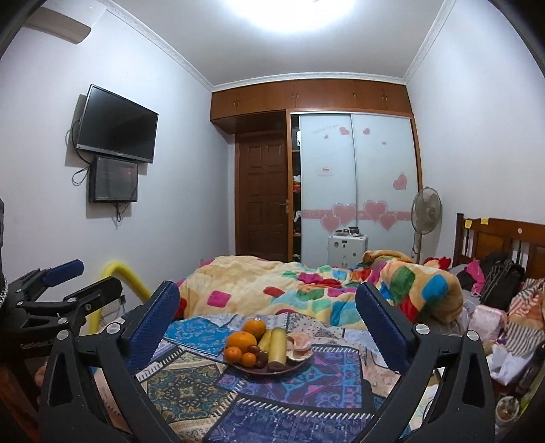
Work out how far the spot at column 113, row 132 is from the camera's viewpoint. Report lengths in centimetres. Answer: 101.3 centimetres from the camera.
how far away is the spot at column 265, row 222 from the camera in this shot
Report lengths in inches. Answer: Around 116.9 inches.
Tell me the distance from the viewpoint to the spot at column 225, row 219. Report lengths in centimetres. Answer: About 303.5 centimetres from the camera.
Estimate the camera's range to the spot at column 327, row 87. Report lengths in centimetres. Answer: 203.3 centimetres from the camera.
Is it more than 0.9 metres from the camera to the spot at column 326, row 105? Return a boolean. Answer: true
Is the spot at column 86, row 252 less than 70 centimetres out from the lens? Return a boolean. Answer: false
